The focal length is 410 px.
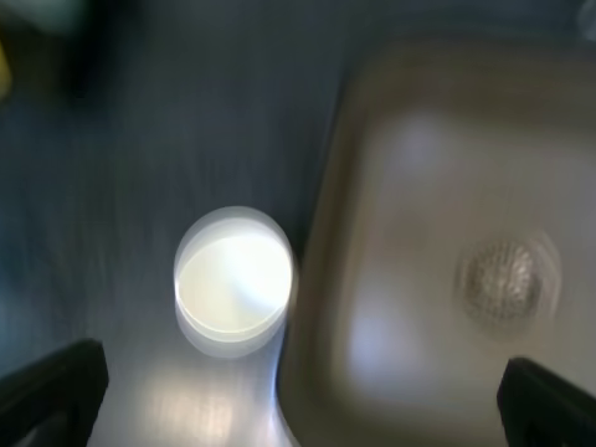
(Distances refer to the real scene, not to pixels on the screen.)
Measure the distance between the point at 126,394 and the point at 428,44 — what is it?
391 mm

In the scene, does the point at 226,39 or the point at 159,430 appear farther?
the point at 226,39

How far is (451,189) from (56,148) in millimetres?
366

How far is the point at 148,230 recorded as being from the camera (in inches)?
14.17

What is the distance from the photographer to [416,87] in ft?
1.15

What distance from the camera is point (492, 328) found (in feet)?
1.01

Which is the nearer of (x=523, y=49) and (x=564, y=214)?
(x=564, y=214)

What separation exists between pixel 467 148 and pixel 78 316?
362 millimetres

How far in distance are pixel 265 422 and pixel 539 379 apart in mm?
268

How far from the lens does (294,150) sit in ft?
1.16

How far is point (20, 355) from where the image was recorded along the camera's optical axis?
0.35m

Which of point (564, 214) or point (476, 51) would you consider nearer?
point (564, 214)

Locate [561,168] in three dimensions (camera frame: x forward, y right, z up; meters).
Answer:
(0.326, 0.215, 0.045)

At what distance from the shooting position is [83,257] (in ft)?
1.19

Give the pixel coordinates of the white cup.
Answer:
[232, 284]

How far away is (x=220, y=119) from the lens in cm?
37.0

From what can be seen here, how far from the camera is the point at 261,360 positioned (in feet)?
1.05

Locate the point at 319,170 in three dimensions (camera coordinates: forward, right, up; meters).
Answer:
(0.346, 0.019, 0.045)
